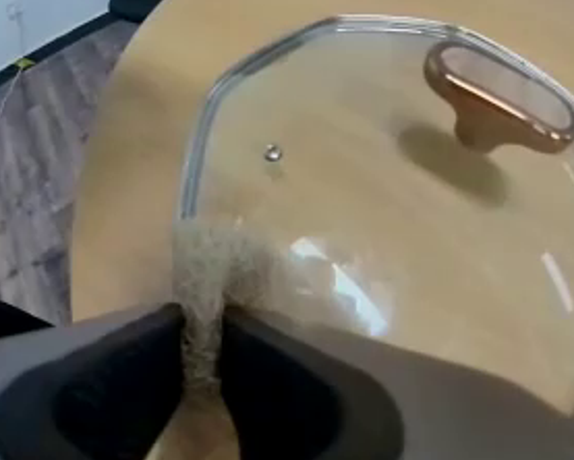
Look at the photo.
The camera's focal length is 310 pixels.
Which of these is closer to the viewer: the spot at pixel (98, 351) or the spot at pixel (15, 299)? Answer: spot at pixel (98, 351)
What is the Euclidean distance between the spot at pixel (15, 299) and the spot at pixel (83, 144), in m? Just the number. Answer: 0.663
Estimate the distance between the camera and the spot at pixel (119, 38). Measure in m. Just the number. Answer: 1.374
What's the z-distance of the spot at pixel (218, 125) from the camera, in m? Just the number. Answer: 0.187
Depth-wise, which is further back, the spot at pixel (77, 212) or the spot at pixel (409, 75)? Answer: spot at pixel (409, 75)
